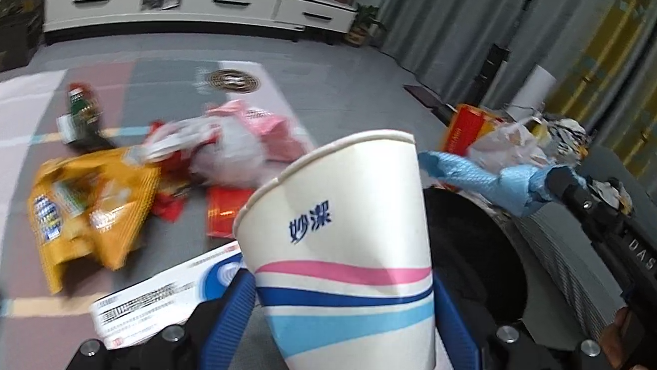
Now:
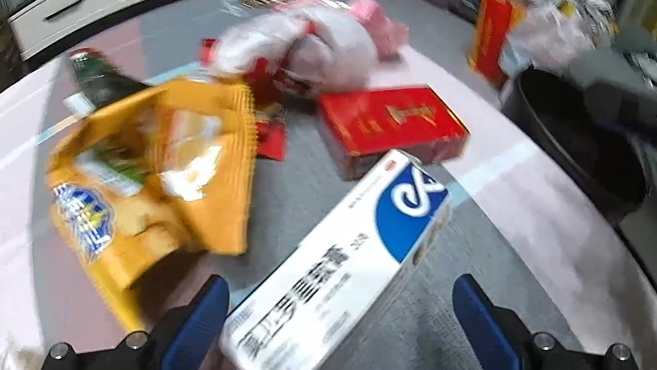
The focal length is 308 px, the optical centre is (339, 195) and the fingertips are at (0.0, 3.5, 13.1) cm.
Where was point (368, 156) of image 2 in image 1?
[223, 238]
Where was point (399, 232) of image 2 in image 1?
[214, 290]
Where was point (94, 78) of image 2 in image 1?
[80, 118]
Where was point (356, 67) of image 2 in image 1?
[241, 173]
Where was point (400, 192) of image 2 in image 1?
[227, 267]
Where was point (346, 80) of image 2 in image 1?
[231, 180]
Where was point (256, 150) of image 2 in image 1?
[149, 214]
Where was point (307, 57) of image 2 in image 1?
[206, 159]
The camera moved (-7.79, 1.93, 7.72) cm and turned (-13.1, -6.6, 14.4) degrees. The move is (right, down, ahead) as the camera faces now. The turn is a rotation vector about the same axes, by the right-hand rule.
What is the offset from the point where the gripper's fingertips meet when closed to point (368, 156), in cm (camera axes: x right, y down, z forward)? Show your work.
In image 1: (223, 238)
Lens distortion: too large to triangulate
Depth by eye ≈ 16.6 cm
Right of the camera = (x - centre x) · depth / focal length = (368 - 339) · 16.6 / 308 = 1.6 cm
Down from the camera = (y - centre y) · depth / focal length = (156 - 195) · 16.6 / 308 = -2.1 cm
From the fingertips = (right, down, depth) - fingertips = (1.6, -2.1, 16.6) - (0.0, 3.5, 13.1) = (1.6, -5.6, 3.5) cm
Between the fingers? no
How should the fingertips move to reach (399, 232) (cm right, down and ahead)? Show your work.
In image 1: (214, 290)
Lens distortion: too large to triangulate
Depth by eye ≈ 13.8 cm
Right of the camera = (x - centre x) · depth / focal length = (399 - 339) · 13.8 / 308 = 2.7 cm
Down from the camera = (y - centre y) · depth / focal length = (232 - 195) · 13.8 / 308 = 1.7 cm
From the fingertips = (right, down, depth) - fingertips = (2.7, 1.7, 13.8) - (0.0, 3.5, 13.1) = (2.7, -1.8, 0.7) cm
Between the fingers? maybe
